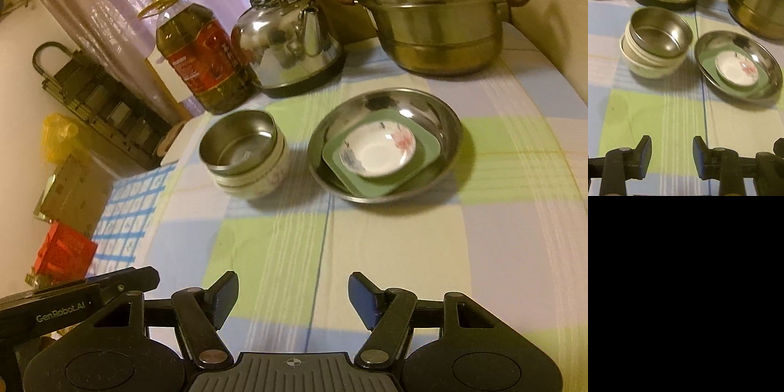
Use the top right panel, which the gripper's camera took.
Prompt: If I drew a straight line from the steel bowl @ (660,32) to the green square plate @ (762,78), how long would it be? Roughly is fine.
Response: About 251 millimeters.

Prompt: How much is the width of the small white flowered saucer @ (736,68)? Roughly is fine.
Response: 105 millimeters

Prompt: Distance from camera: which is greater, the steel bowl @ (660,32) or the small white flowered saucer @ (736,68)?
Response: The small white flowered saucer is farther.

